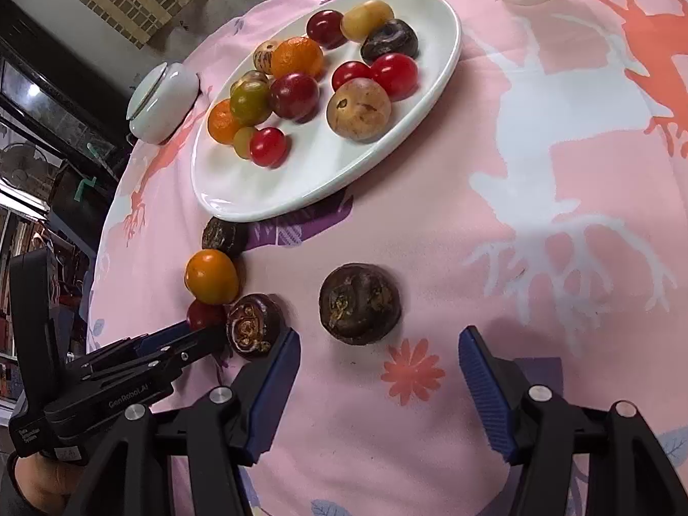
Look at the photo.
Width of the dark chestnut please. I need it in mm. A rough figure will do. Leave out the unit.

44

